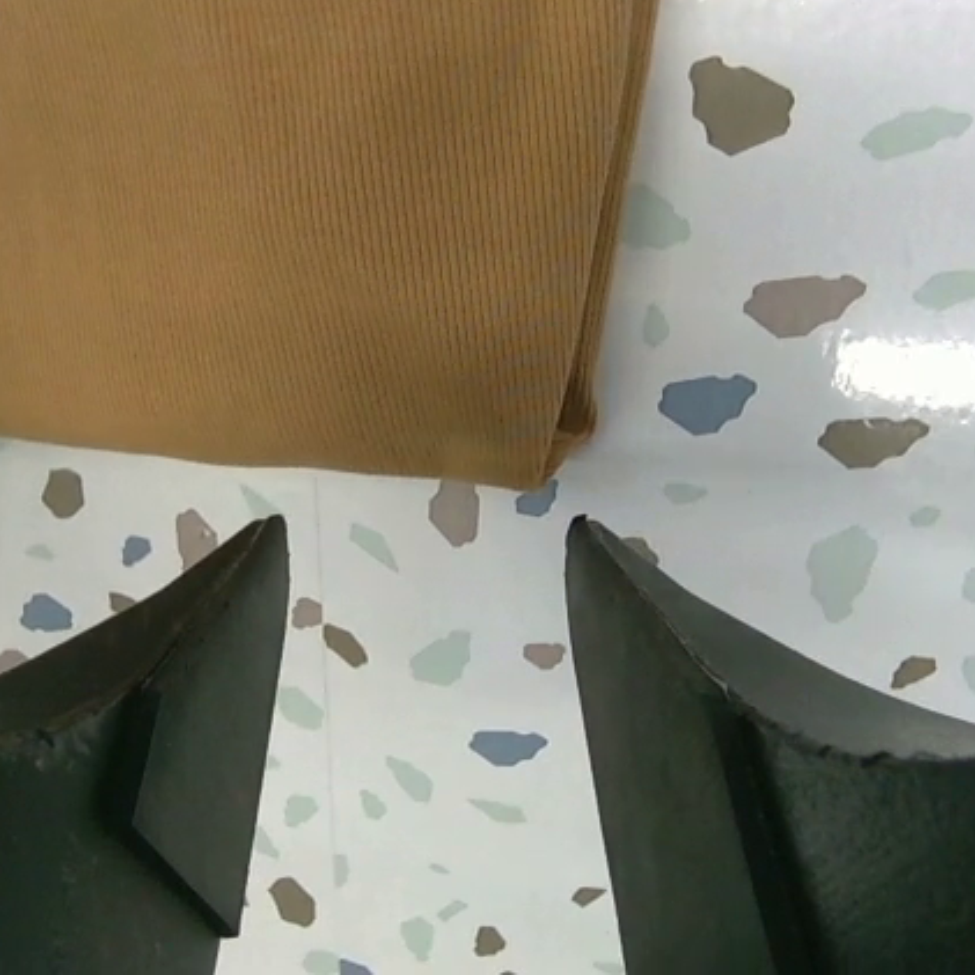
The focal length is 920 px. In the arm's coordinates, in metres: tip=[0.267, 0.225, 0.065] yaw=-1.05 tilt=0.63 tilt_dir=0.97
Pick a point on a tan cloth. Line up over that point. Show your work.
Tan cloth: at (211, 163)
Where the gripper would land: (481, 469)
Error right in the image ≈ -0.051 m
Error up in the image ≈ 0.058 m
Image right, in the arm's axes = (cos(yaw), sin(yaw)) = (cos(-1.05), sin(-1.05)) = (0.498, -0.867)
Image up, in the arm's axes = (-sin(yaw), cos(yaw)) = (0.867, 0.498)
Move = error right × image right + error up × image up = -0.051 × (0.498, -0.867) + 0.058 × (0.867, 0.498) = (0.025, 0.073) m
Target = tip + move = (0.267, 0.225) + (0.025, 0.073) = (0.292, 0.298) m
Distance to move = √(0.025² + 0.073²) = 0.077 m
Lined up to begin with (within 0.02 m)? 0.077 ≥ 0.02, so no
